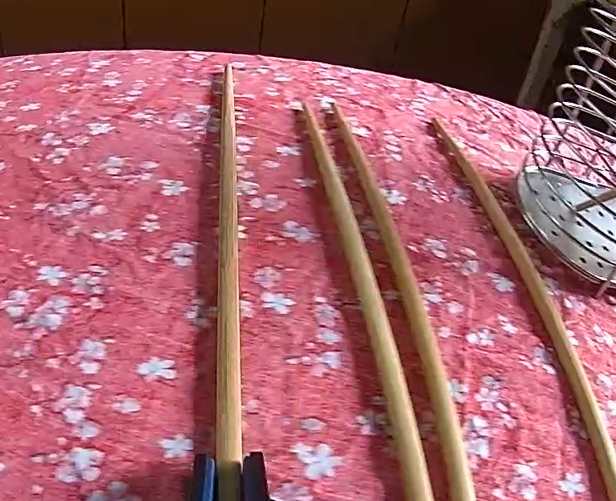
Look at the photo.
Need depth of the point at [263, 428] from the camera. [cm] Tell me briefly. Around 12.9 centimeters.
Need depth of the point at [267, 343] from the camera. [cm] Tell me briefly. Around 15.0 centimeters.
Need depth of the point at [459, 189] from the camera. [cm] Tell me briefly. Around 23.6 centimeters.
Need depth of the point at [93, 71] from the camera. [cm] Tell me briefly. Around 26.7 centimeters.
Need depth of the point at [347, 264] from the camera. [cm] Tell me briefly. Around 18.0 centimeters.
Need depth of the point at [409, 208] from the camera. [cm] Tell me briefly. Around 21.5 centimeters.
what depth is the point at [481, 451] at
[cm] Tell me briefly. Its depth is about 13.8 centimeters.
